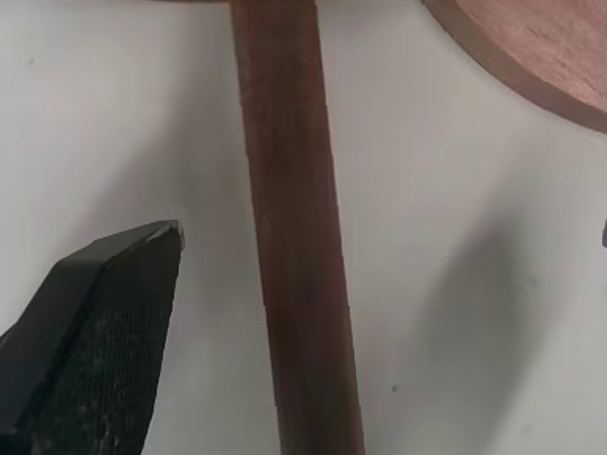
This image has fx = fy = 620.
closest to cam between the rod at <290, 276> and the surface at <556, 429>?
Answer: rod at <290, 276>
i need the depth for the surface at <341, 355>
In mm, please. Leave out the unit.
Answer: 89
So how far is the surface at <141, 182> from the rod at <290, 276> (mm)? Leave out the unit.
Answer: 51
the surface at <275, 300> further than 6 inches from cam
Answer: no
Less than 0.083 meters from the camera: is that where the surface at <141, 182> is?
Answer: no
